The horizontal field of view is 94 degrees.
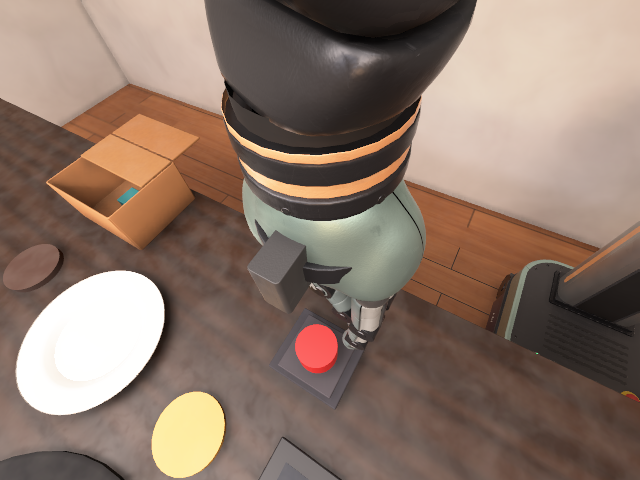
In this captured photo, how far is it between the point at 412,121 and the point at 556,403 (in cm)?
49.5

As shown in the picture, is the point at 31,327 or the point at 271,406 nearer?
the point at 271,406

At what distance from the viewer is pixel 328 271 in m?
0.12

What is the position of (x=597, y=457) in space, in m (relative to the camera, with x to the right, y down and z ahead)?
(0.337, 0.264, 0.364)

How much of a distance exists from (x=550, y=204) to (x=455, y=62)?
750 mm

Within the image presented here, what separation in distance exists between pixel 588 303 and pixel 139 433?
3.862ft

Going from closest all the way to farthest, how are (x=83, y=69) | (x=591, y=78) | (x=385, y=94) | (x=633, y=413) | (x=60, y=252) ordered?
1. (x=385, y=94)
2. (x=633, y=413)
3. (x=60, y=252)
4. (x=591, y=78)
5. (x=83, y=69)

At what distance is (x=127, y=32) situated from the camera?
194.0 cm

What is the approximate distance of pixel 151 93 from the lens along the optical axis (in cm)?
229.7

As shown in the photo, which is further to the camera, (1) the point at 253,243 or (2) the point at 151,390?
(1) the point at 253,243

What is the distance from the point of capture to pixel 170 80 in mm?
2089

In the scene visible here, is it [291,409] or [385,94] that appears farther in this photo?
[291,409]

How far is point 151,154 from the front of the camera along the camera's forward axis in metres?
0.56

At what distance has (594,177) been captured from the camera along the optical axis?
1.15m

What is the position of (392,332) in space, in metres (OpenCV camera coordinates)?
(0.111, 0.142, 0.460)

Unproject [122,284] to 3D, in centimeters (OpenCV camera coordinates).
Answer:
(-33.9, 7.6, 51.6)

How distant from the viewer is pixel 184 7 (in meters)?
1.55

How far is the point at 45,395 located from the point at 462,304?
4.220 ft

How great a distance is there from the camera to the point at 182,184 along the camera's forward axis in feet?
1.94

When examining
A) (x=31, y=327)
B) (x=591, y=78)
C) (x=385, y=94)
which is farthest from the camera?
(x=591, y=78)

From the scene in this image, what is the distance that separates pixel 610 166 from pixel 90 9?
296.7cm

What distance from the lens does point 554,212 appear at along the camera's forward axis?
4.401ft

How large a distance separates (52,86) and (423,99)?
7.780 ft
